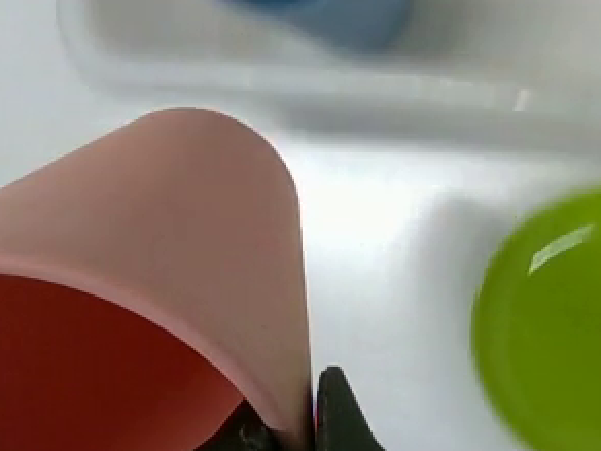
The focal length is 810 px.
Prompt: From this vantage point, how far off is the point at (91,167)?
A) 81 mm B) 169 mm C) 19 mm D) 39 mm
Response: B)

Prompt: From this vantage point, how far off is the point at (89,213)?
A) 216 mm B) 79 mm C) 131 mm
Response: C)

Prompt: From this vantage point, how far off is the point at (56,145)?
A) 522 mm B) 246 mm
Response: A)

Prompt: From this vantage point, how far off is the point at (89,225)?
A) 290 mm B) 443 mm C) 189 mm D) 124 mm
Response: D)

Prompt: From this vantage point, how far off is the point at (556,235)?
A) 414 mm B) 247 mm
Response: A)

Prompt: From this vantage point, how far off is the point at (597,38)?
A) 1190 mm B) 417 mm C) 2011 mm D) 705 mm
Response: B)

